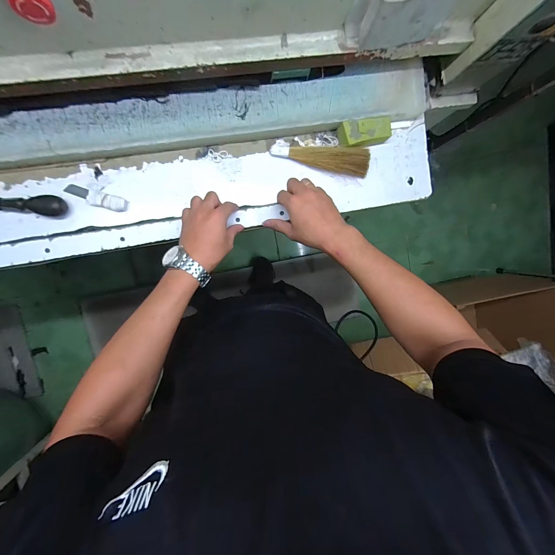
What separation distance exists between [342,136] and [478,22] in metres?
0.261

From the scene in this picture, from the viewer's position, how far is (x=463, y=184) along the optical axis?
4.931 feet

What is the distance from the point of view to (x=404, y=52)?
1.416 ft

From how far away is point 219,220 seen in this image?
1.306 ft

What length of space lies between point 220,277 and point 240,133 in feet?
3.167

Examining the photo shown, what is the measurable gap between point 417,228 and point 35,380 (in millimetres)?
2479

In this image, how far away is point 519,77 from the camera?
2.142ft

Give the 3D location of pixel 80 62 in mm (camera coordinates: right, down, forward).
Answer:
(-282, -310, 366)

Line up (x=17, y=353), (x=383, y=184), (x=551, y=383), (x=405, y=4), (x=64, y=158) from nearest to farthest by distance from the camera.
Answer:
(x=405, y=4) < (x=64, y=158) < (x=383, y=184) < (x=551, y=383) < (x=17, y=353)

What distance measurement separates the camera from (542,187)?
70.47 inches

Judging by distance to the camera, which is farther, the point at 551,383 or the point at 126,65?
the point at 551,383

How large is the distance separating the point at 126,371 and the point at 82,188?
0.355 metres

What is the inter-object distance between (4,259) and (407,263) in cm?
179.7

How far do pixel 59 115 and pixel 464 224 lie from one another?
195.2cm

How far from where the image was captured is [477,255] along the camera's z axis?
5.600ft

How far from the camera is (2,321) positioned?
1.420 m

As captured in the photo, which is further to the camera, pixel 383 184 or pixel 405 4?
pixel 383 184

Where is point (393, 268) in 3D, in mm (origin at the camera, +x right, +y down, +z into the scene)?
(174, -14, 380)

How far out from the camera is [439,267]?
1.697 meters

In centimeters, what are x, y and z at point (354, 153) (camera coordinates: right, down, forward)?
(14.4, -23.3, 48.0)

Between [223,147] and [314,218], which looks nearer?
[314,218]

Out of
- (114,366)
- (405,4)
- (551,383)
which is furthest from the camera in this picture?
(551,383)

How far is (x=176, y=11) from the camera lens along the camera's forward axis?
1.079ft
